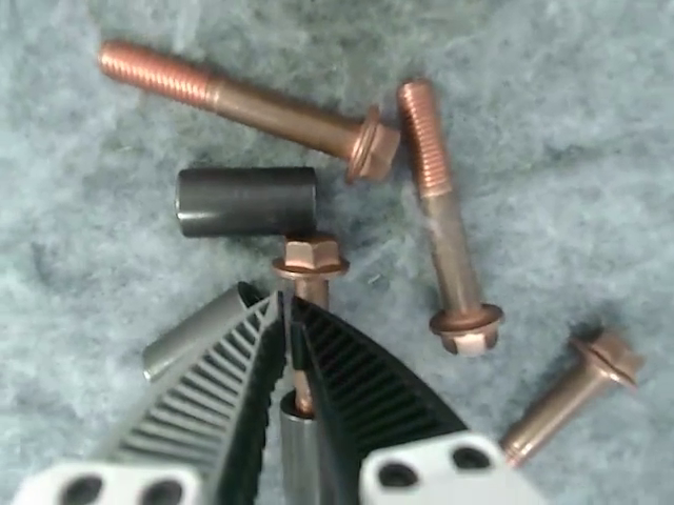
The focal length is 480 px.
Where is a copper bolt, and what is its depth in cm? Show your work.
Pixel: (369, 144)
Opposite edges: (136, 45), (393, 157)
Apparent span = √((393 − 136)² + (157 − 45)²) = 280 px
Physical span ≈ 6.8 cm
Depth = focal length × physical span ÷ apparent span = 480 × 6.8 ÷ 280 = 11.7 cm
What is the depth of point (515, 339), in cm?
13.9
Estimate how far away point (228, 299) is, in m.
0.128
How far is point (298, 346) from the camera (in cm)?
11.7
